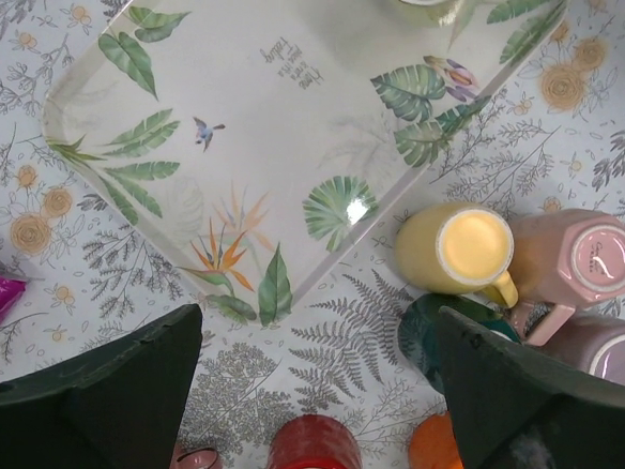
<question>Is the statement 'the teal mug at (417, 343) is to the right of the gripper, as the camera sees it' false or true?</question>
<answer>true</answer>
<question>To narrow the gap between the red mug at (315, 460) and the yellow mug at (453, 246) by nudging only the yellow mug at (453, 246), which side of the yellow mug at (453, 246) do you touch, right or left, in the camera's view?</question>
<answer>right</answer>
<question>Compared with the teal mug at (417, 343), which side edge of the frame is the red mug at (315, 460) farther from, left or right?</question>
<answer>right</answer>
